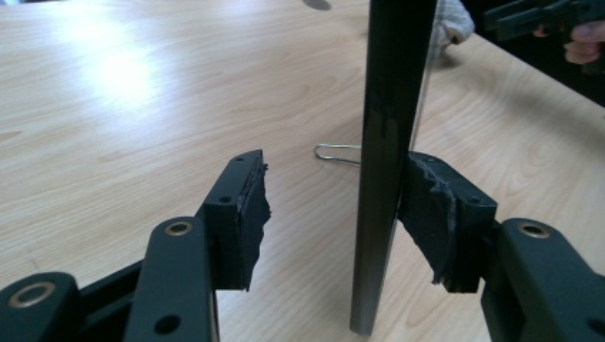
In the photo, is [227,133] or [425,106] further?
[425,106]

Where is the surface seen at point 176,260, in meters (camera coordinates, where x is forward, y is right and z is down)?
(0.062, -0.025, 0.018)

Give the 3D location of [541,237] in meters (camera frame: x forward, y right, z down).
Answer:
(0.066, 0.051, 0.014)

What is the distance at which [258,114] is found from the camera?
0.30 metres

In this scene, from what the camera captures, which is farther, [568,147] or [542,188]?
[568,147]

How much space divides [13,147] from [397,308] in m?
0.29

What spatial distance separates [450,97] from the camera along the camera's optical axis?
401mm

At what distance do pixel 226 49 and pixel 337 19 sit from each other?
0.21m

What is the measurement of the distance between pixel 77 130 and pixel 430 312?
296 mm

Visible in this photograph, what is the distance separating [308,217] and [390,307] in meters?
0.08

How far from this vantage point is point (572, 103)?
0.47 metres

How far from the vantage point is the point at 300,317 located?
0.19m

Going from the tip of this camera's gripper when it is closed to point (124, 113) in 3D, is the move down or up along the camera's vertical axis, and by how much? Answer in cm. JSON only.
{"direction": "up", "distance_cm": 5.1}

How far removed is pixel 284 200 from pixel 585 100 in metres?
0.54

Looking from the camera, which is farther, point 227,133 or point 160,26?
point 160,26

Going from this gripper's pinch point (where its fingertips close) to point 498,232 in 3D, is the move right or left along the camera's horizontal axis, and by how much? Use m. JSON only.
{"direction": "right", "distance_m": 0.036}

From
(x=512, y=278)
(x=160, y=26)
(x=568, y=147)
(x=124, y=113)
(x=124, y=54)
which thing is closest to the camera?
(x=512, y=278)

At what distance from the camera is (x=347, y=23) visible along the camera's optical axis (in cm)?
47.4

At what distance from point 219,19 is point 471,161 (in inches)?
13.76

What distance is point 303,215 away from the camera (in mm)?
238

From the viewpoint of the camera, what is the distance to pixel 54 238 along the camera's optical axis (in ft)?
0.62

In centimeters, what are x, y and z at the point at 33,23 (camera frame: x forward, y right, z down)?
(31.1, -27.1, -14.9)

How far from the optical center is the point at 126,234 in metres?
0.20

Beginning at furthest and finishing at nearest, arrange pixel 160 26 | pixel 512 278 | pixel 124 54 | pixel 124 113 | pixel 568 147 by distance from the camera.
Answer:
pixel 568 147, pixel 160 26, pixel 124 54, pixel 124 113, pixel 512 278

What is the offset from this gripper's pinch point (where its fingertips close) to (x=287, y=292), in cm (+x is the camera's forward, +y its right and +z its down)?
(8.7, -1.9, 7.6)

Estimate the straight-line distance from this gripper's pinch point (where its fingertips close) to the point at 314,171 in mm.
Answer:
157

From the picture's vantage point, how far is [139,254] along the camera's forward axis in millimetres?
193
